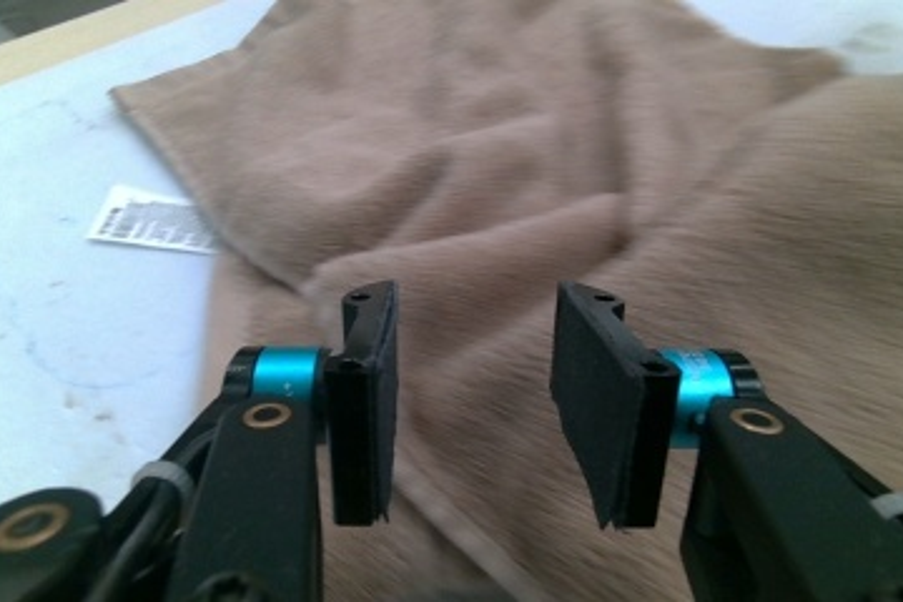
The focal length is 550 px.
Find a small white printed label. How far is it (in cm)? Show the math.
Location: (149, 221)
Edges: (101, 212), (201, 225)
Size in the image = √((201 − 101)² + (225 − 212)²) = 101 px
Actual size ≈ 4.5 cm
Distance from the camera = focal length × actual size ÷ size in the image = 550 × 4.5 ÷ 101 = 24.5 cm
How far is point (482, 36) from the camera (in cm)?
32.4
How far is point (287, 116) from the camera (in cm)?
27.6
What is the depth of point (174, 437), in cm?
17.9
